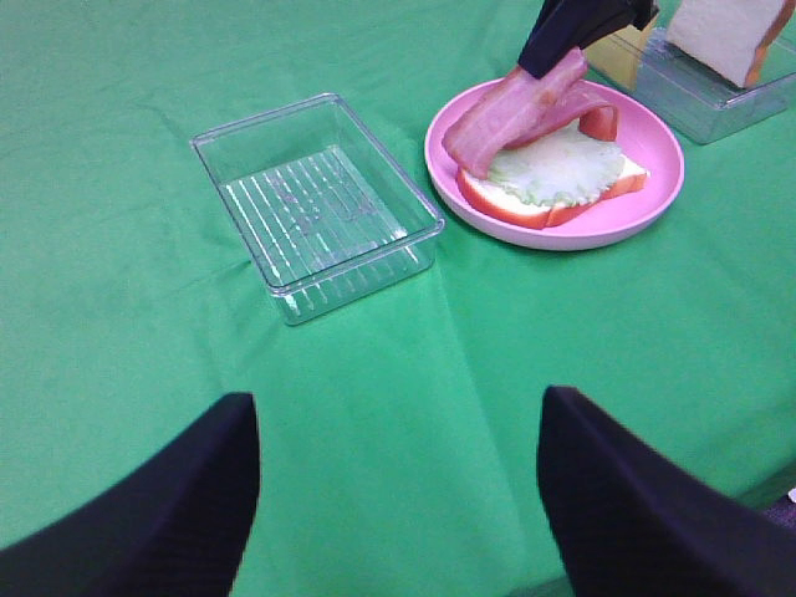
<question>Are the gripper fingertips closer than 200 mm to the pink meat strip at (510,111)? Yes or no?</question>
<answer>No</answer>
